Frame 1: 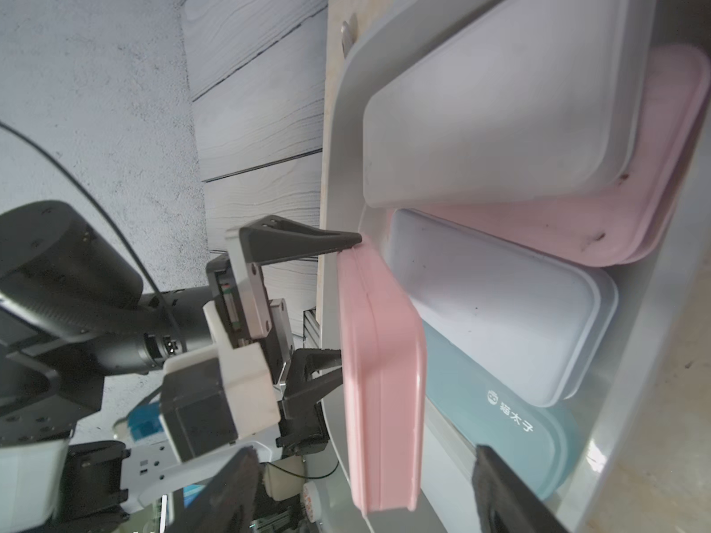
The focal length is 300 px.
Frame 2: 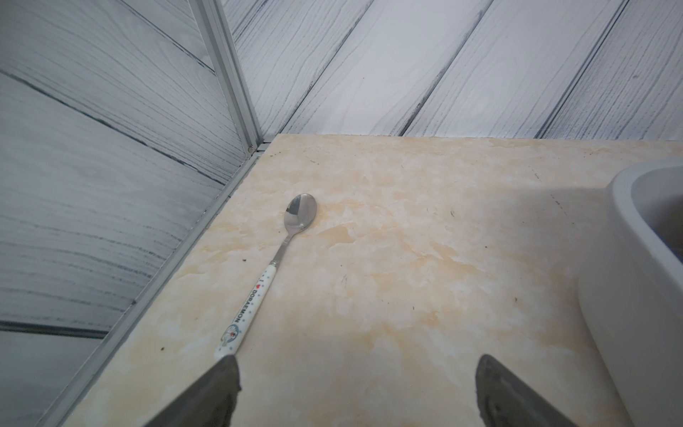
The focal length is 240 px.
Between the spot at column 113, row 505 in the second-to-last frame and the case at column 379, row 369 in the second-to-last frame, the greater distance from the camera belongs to the spot at column 113, row 505 in the second-to-last frame.
